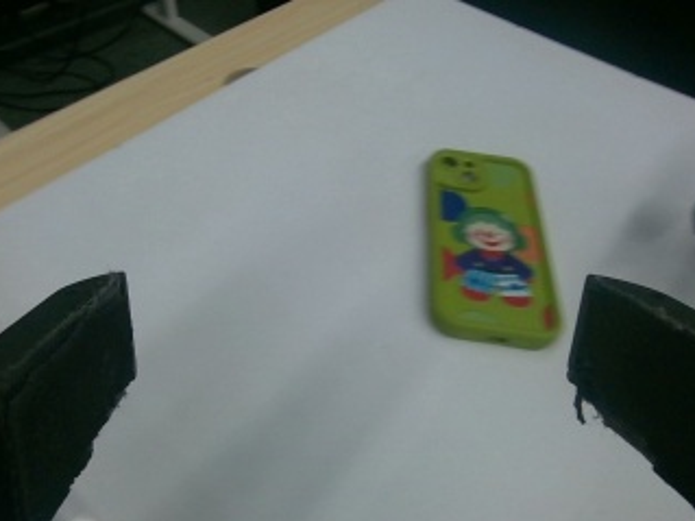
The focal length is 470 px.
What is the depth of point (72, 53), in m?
1.596
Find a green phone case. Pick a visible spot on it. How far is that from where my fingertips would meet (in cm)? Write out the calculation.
Where the fingertips would meet: at (349, 293), depth ≈ 11.4 cm
Green phone case: at (493, 293), depth ≈ 27.7 cm
Ahead = object depth - fingertip depth = 27.7 - 11.4 = 16.3 cm
Right of the fingertips ≈ 9.8 cm
Down from the fingertips ≈ 1.1 cm
Distance = √(ahead² + right² + down²) = √(16.3² + 9.8² + 1.1²) = 19.1 cm
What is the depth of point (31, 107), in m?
1.423
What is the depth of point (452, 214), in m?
0.312
